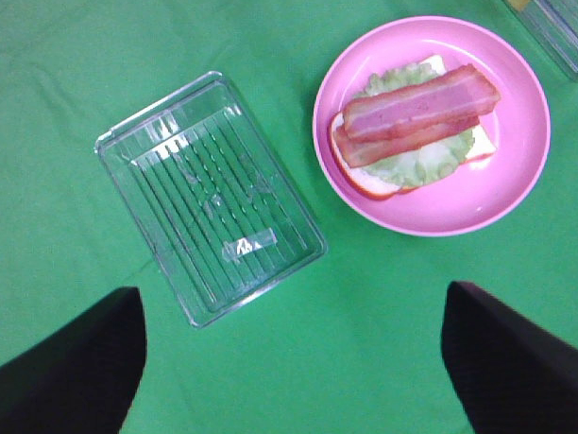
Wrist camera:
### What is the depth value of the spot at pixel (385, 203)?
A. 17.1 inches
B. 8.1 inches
A.

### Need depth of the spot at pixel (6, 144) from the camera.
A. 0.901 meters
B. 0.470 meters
B.

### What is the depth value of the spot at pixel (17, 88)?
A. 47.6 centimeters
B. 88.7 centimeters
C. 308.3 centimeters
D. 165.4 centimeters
A.

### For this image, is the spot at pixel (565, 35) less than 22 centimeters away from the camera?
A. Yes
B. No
B.

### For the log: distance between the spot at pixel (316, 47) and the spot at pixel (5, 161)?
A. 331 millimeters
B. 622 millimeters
A.

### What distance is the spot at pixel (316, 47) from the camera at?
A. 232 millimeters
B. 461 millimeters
B.

